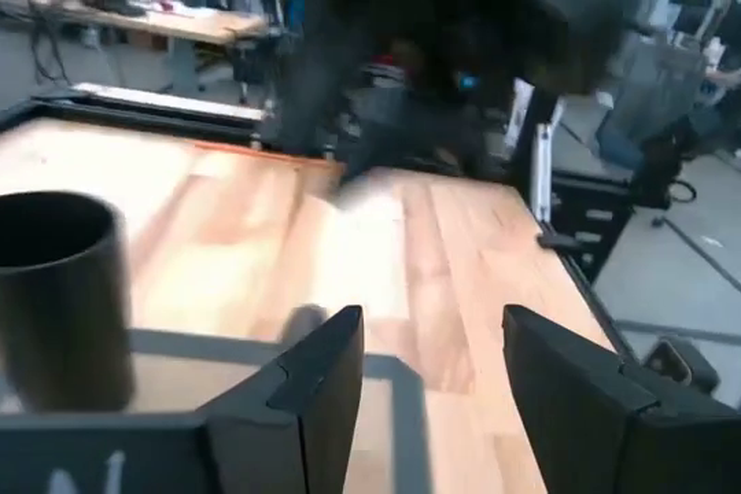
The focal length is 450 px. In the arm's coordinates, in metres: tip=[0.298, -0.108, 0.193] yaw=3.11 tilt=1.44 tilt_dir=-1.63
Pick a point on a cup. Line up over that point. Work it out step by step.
Cup: pixel (43, 297)
Spot straight below the gripper: below the picture
Gap right in the picture ~ -0.162 m
Gap up in the picture ~ 0.082 m
Picture right, in the arm's axes = (cos(yaw), sin(yaw)) = (cos(3.11), sin(3.11)) = (-1.000, 0.032)
Picture up, in the arm's axes = (-sin(yaw), cos(yaw)) = (-0.032, -1.000)
Move = gap right * picture right + gap up * picture up = -0.162 * (-1.000, 0.032) + 0.082 * (-0.032, -1.000) = (0.159, -0.087) m
Goal = tip + move = (0.298, -0.108) + (0.159, -0.087) = (0.457, -0.195) m
Length of the move = sqrt(0.159**2 + (-0.087)**2) = 0.181 m
Lined up before the move (within 0.02 m)? 0.181 >= 0.02, so no
